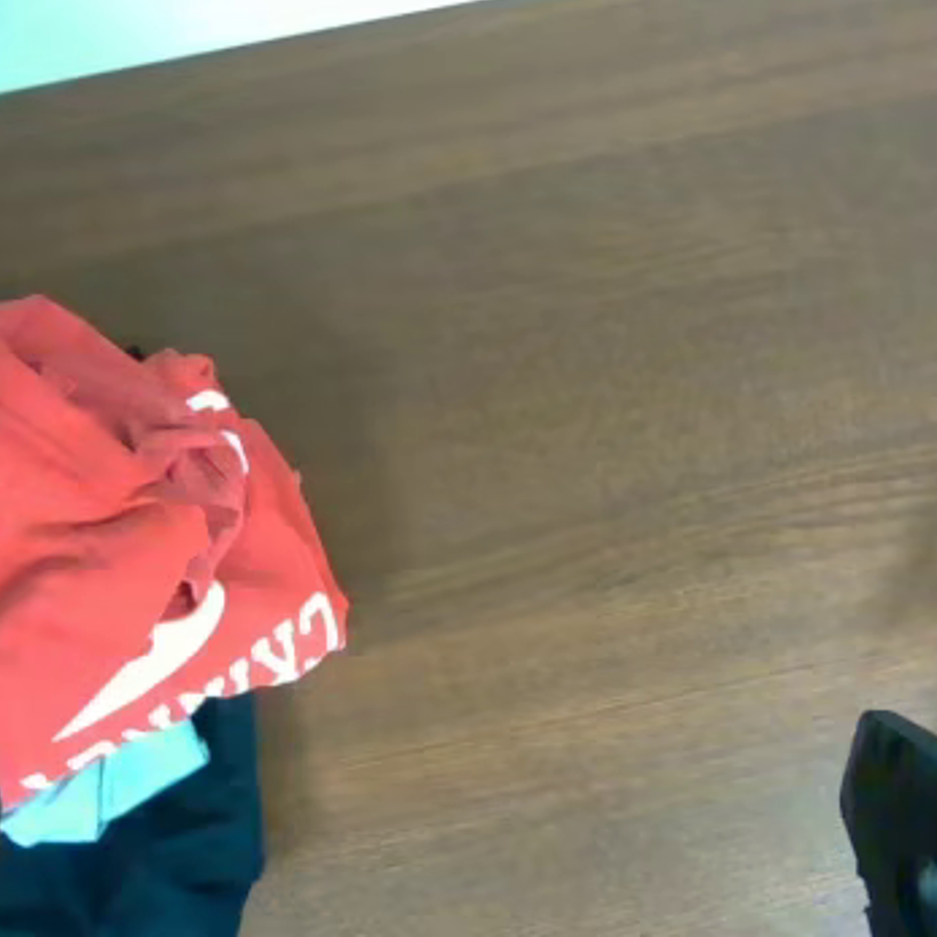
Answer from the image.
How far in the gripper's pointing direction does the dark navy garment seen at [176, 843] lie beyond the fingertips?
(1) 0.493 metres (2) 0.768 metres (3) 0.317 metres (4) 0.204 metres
(4)

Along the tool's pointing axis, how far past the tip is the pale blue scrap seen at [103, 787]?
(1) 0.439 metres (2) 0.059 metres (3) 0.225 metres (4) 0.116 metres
(3)

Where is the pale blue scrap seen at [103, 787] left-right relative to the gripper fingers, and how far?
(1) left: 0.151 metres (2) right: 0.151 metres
(1)

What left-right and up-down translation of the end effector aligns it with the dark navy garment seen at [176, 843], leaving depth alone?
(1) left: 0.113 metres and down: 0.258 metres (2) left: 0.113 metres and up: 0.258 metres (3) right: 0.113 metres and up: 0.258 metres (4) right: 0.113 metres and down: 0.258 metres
(1)

